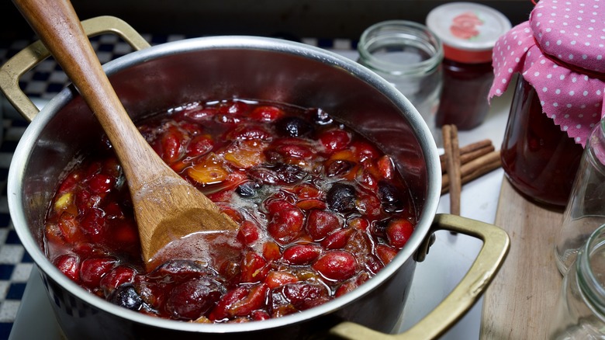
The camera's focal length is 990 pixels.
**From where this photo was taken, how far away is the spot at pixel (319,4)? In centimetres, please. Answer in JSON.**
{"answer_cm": 82.6}

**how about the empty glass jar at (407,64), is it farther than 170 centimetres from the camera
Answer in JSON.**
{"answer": false}

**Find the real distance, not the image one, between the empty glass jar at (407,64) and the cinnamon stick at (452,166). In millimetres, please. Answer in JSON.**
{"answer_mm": 125}

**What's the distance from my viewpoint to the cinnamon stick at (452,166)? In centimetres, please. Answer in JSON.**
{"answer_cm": 63.7}

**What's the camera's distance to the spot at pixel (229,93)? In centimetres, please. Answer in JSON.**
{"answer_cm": 63.5}

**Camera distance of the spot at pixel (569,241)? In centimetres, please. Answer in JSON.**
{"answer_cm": 57.1}

